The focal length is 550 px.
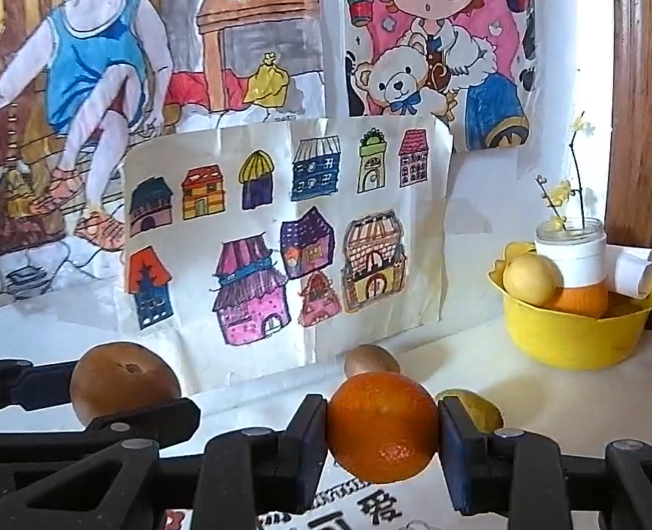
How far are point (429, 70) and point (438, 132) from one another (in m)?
0.069

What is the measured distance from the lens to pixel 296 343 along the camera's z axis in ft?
1.929

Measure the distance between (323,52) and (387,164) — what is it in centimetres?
13.8

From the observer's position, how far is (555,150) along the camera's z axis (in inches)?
26.13

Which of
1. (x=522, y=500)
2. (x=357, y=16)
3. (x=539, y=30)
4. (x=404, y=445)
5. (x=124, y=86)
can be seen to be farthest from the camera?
(x=539, y=30)

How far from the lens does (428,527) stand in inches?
16.31

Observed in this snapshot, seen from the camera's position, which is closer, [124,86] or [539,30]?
[124,86]

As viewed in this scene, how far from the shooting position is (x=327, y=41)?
0.507 metres

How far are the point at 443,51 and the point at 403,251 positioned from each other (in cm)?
23.0

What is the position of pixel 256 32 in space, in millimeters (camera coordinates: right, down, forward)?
(-68, -213, 473)

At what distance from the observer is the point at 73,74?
41.5 cm

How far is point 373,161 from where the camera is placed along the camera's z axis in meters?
0.566

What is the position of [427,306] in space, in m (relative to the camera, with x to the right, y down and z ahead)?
(0.123, 0.050, 0.661)

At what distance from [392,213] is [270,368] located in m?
0.212

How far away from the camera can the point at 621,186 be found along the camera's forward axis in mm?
624

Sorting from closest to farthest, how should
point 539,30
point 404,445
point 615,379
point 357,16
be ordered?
point 404,445
point 357,16
point 615,379
point 539,30

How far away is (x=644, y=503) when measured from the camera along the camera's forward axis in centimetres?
6.4

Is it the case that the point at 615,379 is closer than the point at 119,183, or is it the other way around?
the point at 119,183

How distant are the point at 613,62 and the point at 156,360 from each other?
62.7cm

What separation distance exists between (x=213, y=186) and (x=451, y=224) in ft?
0.964

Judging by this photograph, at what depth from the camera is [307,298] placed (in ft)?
1.892

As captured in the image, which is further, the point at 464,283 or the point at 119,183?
the point at 464,283

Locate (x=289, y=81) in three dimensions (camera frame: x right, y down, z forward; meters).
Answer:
(-0.037, -0.174, 0.503)
